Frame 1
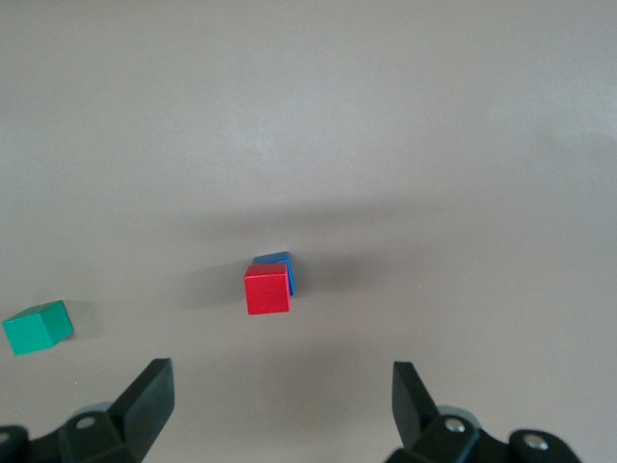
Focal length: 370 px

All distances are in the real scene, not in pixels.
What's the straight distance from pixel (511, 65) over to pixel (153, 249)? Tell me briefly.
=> About 547 mm apart.
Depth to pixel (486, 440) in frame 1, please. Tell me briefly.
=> Maybe 106 mm.
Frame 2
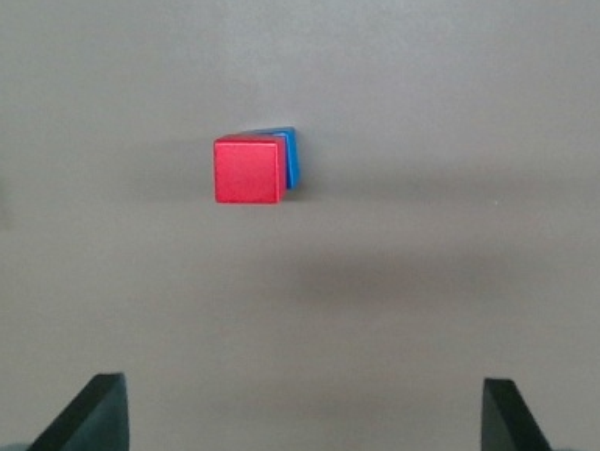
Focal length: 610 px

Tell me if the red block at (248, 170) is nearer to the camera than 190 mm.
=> No
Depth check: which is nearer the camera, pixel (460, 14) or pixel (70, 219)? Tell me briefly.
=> The nearer one is pixel (460, 14).
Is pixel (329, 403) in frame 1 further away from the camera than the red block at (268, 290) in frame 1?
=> Yes
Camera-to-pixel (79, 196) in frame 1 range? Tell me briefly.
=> Pixel (79, 196) in frame 1 sits about 495 mm away.
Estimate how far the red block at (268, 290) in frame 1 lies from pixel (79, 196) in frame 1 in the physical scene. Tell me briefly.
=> roughly 292 mm
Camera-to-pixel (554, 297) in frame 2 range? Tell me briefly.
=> I'd say 560 mm.
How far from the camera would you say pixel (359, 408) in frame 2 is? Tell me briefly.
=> 607 mm or so.
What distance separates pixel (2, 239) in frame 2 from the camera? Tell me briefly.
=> It's 602 mm away.
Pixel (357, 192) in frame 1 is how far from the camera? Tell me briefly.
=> The depth is 515 mm.
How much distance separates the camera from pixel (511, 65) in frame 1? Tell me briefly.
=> Pixel (511, 65) in frame 1 sits about 499 mm away.
